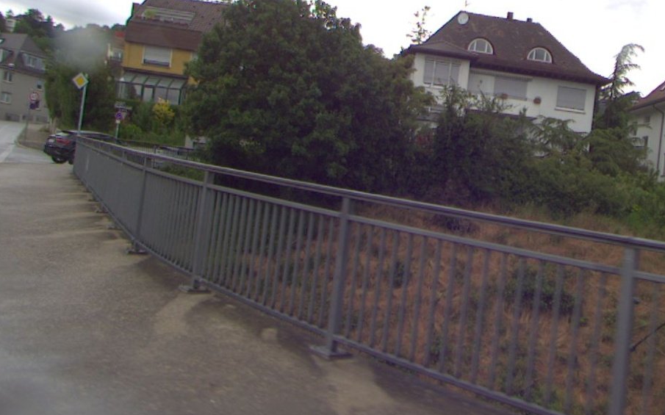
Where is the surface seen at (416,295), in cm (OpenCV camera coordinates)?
(333, 335, 2858)

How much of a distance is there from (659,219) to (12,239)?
31.4m

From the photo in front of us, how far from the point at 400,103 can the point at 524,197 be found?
289 inches

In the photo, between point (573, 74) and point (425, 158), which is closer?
point (425, 158)

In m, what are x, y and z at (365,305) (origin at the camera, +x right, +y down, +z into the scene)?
(1.30, 3.58, 27.98)

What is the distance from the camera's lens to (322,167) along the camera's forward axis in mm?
32240

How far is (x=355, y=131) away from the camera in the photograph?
32446 millimetres

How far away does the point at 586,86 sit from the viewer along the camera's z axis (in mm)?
54741

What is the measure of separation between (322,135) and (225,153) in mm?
4518

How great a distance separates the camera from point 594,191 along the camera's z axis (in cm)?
3400

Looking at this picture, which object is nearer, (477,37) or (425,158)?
(425,158)

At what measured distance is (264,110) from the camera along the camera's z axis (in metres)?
29.2

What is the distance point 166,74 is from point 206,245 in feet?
159

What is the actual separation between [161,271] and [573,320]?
23.3 m

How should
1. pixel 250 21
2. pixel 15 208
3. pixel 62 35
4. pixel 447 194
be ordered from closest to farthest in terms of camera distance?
pixel 15 208 < pixel 250 21 < pixel 447 194 < pixel 62 35

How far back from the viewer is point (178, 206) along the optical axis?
8.11 m

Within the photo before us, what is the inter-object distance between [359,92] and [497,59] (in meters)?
30.3

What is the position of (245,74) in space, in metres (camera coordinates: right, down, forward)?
(-3.47, -5.21, 30.03)

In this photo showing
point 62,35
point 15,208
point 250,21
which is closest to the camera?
point 15,208

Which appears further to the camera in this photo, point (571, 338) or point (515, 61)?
point (515, 61)

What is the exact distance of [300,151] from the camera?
28.4 m

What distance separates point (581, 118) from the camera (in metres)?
54.8

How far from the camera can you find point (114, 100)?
167 feet
